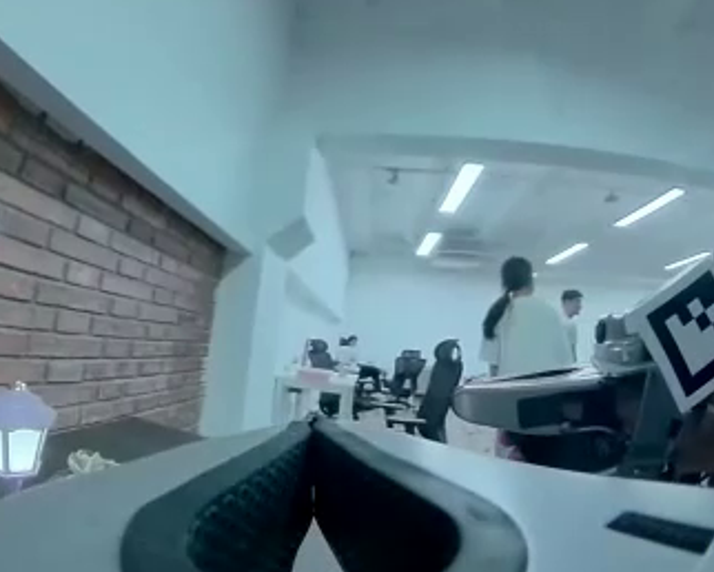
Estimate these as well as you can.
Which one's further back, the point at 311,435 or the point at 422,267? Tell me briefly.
The point at 422,267.

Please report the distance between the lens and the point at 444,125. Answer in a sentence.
The camera is 164.7 centimeters from the point at 444,125.

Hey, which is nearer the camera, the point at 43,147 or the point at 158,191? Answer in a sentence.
The point at 43,147 is closer.

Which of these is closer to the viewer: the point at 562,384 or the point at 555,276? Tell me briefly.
The point at 562,384, I think.

